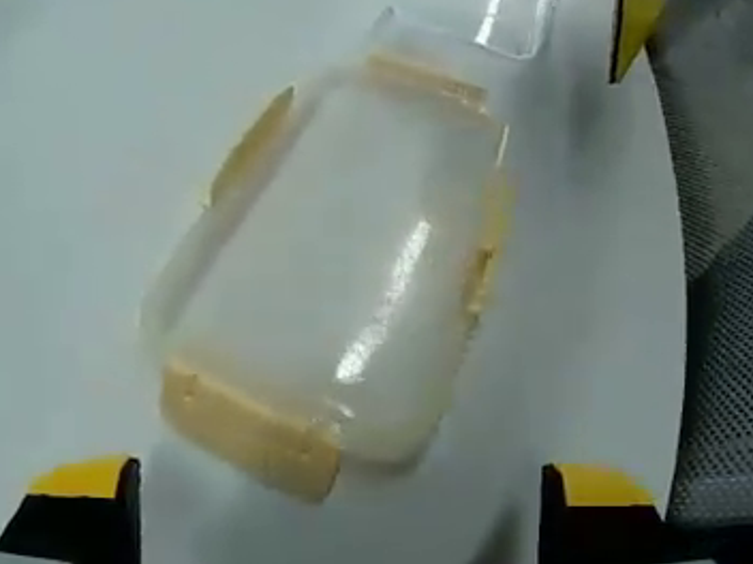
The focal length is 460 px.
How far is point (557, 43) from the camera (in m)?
0.28
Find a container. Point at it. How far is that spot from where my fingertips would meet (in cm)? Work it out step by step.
Where the fingertips would meet: pixel (339, 432), depth: about 12.4 cm
Container: pixel (313, 315), depth: about 16.4 cm
Forward = object depth - fingertip depth = 16.4 - 12.4 = 4.0 cm
Right of the fingertips: about -1.0 cm
Down from the fingertips: about -3.0 cm
Total distance = sqrt(forward^2 + right^2 + down^2) = sqrt(4.0^2 + (-1.0)^2 + (-3.0)^2) = 5.1 cm
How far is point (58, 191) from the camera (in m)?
0.19
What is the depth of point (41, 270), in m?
0.17
